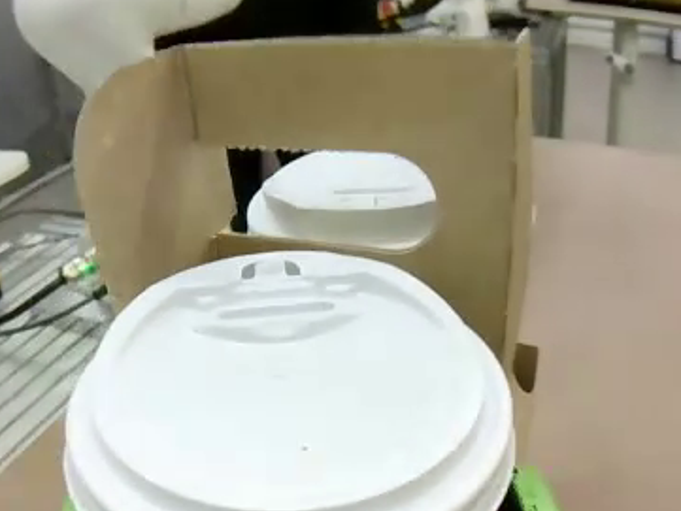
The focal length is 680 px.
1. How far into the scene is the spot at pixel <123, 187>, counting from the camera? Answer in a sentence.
The z-distance from the camera to the spot at pixel <123, 187> is 16.3 cm.
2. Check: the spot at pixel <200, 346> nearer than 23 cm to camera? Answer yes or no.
yes
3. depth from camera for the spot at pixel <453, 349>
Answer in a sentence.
From where the picture was taken, the spot at pixel <453, 349> is about 11.4 cm away.
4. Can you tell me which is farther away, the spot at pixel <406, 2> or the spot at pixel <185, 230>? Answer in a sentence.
Of the spot at pixel <406, 2> and the spot at pixel <185, 230>, the one sitting further away is the spot at pixel <406, 2>.
